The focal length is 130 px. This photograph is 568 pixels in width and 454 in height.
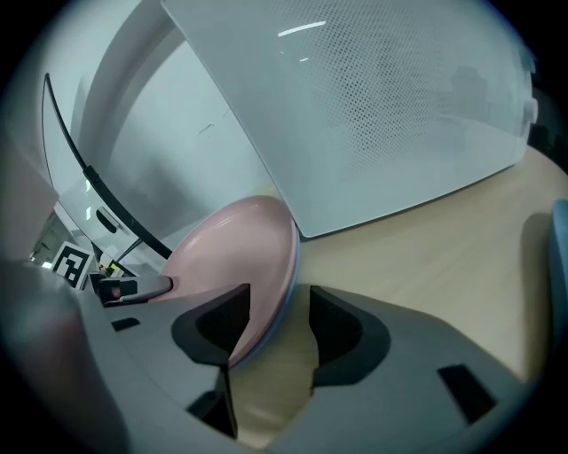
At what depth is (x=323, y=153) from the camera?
7.9 centimetres

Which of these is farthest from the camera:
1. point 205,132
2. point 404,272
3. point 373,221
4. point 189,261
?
point 205,132

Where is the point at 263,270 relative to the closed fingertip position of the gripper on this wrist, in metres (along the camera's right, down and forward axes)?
(-0.013, -0.007, 0.021)

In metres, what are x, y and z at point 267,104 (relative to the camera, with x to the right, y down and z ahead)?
(-0.009, -0.068, 0.061)

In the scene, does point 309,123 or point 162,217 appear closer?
point 309,123

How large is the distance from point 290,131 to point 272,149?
0.016 meters

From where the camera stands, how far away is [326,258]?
129 millimetres

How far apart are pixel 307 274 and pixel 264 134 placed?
123mm

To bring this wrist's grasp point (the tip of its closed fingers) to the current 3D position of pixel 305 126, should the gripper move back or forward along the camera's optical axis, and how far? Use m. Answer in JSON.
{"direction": "back", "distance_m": 0.038}

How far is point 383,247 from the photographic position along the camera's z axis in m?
0.107

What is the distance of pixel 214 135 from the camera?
41.2 centimetres

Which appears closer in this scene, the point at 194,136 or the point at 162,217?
the point at 194,136

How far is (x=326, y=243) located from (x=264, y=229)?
0.229ft

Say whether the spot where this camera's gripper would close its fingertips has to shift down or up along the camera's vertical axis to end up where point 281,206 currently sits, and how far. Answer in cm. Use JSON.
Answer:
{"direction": "up", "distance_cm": 7.1}

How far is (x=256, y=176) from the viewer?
0.513 meters

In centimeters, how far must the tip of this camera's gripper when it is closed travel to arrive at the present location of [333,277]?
5.3

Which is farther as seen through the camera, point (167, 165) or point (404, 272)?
point (167, 165)

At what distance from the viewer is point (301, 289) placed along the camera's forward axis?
11.8 cm

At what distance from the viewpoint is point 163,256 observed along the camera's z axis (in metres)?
0.398

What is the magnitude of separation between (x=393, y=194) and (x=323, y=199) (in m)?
0.062

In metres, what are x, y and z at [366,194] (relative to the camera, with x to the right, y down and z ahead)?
(0.067, -0.023, 0.096)

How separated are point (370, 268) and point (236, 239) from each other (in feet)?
0.475

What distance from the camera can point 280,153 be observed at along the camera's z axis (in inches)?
3.18

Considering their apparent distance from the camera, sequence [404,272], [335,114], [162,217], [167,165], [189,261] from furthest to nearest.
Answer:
[162,217], [167,165], [189,261], [404,272], [335,114]

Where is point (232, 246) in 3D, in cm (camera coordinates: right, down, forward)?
(-6.0, 2.8, 15.5)

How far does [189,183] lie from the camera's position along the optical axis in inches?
21.69

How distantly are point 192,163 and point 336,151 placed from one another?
0.626m
